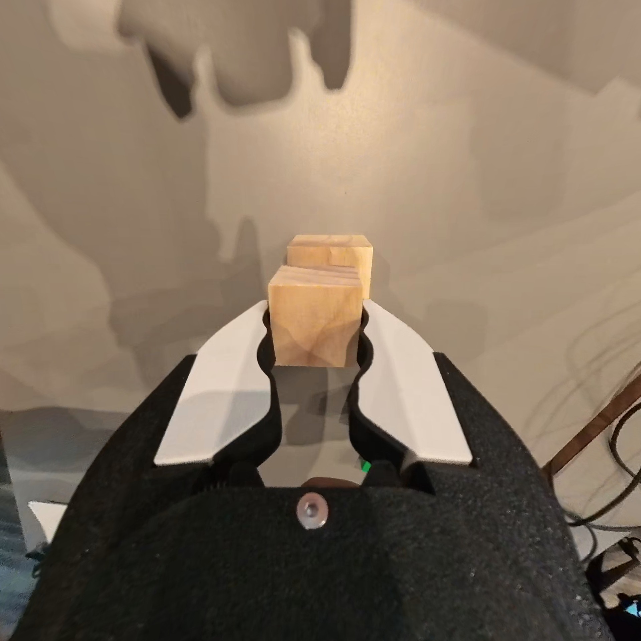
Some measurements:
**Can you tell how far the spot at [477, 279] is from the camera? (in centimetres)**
Approximately 21.1 centimetres

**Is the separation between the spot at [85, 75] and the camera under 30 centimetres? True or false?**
True

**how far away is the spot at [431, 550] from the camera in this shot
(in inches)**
Approximately 1.8 inches

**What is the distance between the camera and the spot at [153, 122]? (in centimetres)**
Approximately 17.5 centimetres

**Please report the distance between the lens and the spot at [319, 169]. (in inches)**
Approximately 7.2 inches

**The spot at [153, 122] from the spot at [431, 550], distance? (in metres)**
Approximately 0.247 metres

